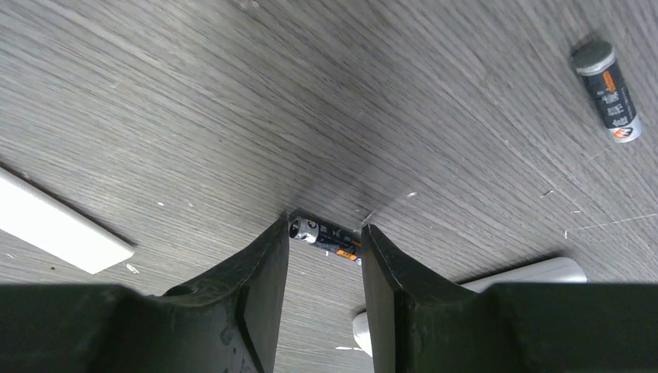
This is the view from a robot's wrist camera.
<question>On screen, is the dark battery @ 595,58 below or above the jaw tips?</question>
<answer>In the 2D image, the dark battery @ 595,58 is above the jaw tips.</answer>
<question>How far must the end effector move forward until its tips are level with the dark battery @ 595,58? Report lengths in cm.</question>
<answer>1.1 centimeters or so.</answer>
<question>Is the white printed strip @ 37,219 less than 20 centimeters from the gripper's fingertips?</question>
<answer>yes</answer>
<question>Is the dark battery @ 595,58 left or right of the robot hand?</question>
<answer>Right.</answer>
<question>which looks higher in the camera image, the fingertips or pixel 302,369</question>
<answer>In the camera image, the fingertips appear higher than pixel 302,369.</answer>
